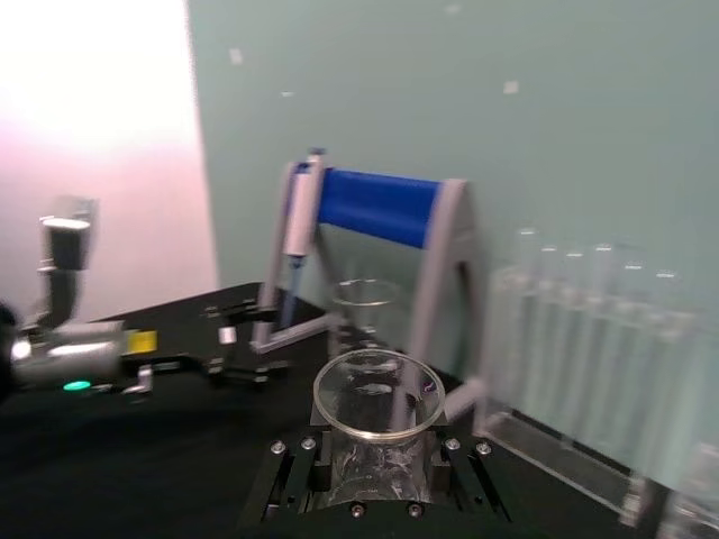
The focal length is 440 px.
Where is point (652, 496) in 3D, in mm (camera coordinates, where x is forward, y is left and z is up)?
(397, -268, -206)

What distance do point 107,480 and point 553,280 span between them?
0.458 meters

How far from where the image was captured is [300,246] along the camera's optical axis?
0.561 metres

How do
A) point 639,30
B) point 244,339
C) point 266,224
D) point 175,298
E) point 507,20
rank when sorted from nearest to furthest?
point 639,30
point 507,20
point 244,339
point 266,224
point 175,298

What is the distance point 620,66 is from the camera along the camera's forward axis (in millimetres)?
368

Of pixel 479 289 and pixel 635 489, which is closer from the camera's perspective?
pixel 635 489

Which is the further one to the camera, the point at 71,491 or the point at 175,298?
the point at 175,298

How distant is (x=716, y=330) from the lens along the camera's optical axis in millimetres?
356

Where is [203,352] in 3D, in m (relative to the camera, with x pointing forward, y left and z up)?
(0.408, 0.141, -0.076)

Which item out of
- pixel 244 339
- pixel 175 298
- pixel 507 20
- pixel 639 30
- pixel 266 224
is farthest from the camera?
pixel 175 298

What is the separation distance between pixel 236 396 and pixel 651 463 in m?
0.447

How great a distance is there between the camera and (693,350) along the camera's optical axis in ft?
1.215

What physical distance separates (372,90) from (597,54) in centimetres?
29.0

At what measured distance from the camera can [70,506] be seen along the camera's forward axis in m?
0.389

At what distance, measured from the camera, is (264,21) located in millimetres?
751

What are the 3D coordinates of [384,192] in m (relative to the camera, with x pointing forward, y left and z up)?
(0.487, -0.031, 0.085)

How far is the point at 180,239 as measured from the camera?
1076 millimetres

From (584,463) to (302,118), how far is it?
2.022 ft

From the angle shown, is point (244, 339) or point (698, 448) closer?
point (698, 448)

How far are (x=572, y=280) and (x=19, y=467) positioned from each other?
1.828ft

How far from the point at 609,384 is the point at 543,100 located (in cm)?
28.1

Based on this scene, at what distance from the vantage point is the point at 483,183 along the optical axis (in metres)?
0.496

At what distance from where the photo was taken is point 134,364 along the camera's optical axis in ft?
1.285
